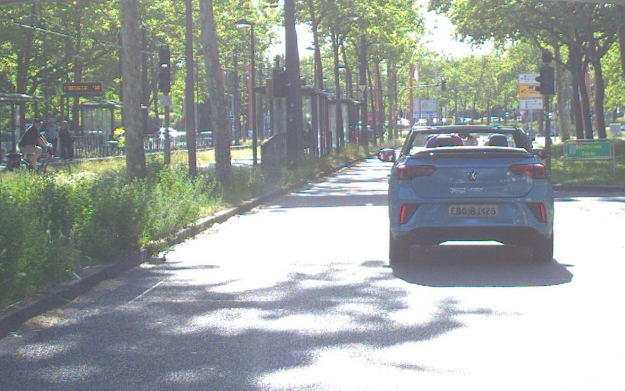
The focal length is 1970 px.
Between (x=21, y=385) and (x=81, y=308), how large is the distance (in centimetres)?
478

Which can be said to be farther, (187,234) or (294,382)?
(187,234)

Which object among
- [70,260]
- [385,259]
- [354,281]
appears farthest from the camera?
[385,259]

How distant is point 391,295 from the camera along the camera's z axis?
56.6 ft

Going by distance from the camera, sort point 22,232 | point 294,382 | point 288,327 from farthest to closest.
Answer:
point 22,232 → point 288,327 → point 294,382

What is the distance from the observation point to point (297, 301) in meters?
16.7

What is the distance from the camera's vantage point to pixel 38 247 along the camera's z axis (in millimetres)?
15740

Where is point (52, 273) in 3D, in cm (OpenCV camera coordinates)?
(-210, 63, 1605)

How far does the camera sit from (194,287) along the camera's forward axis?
18.1 m

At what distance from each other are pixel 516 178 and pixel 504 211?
35cm

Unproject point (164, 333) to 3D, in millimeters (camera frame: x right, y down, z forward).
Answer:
(-1061, 981, 14166)

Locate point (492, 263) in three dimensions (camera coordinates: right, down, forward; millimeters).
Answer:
(1884, 711, 20541)

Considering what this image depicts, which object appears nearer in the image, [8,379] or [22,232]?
[8,379]

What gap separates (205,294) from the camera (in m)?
17.4

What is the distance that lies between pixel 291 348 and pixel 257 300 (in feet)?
11.5

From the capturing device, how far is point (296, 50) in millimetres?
53876

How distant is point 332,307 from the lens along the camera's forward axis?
1607 centimetres

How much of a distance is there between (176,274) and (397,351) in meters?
6.95

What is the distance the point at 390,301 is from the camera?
1660 cm

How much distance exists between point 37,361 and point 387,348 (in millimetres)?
2333

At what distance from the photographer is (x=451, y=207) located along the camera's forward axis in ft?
65.3

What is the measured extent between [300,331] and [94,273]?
3923 mm

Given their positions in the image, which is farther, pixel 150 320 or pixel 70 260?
pixel 70 260
